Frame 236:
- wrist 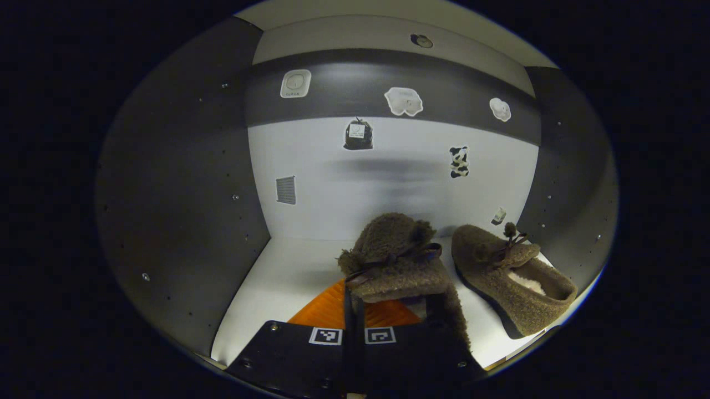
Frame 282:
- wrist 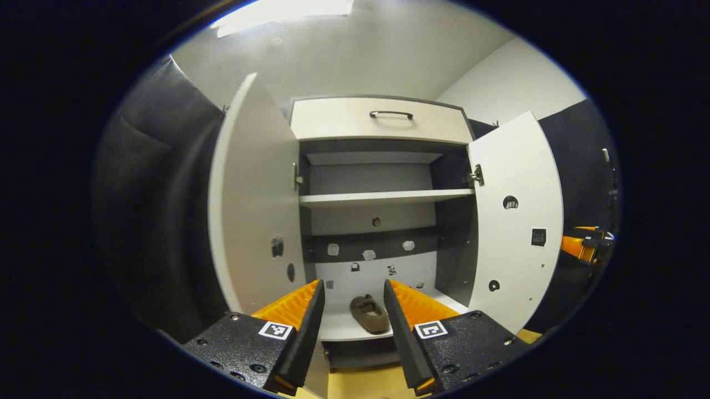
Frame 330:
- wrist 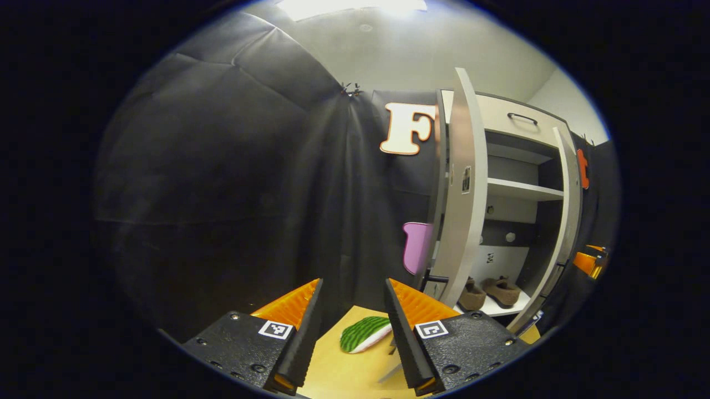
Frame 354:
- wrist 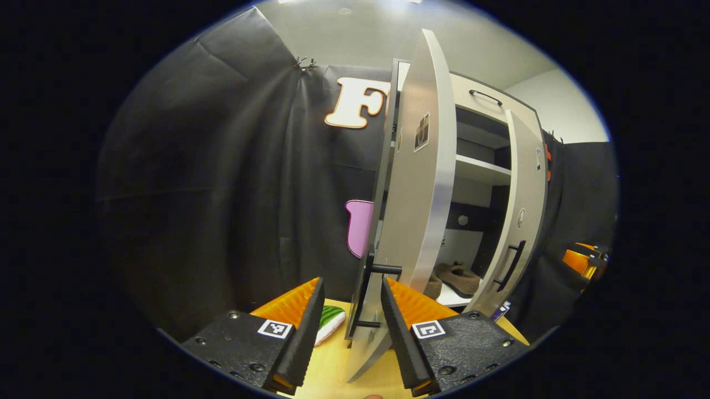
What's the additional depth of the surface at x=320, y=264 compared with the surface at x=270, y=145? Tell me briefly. 7.3 inches farther.
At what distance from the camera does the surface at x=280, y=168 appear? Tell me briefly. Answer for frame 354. Roughly 27.1 inches.
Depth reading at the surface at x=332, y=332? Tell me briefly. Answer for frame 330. The surface at x=332, y=332 sits about 24.9 inches away.
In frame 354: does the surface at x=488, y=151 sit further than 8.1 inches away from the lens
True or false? true
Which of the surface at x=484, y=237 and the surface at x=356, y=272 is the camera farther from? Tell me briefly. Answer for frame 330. My answer is the surface at x=356, y=272.
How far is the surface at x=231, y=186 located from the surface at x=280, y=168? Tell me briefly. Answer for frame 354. roughly 11.6 inches
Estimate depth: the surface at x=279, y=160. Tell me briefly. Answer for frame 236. Depth: 8.5 inches.
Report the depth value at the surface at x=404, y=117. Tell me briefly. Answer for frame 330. I'd estimate 28.9 inches.
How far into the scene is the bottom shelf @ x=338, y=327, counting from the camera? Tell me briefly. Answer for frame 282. About 16.8 inches.
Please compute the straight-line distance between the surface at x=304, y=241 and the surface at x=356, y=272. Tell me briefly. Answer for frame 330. About 14.8 inches apart.
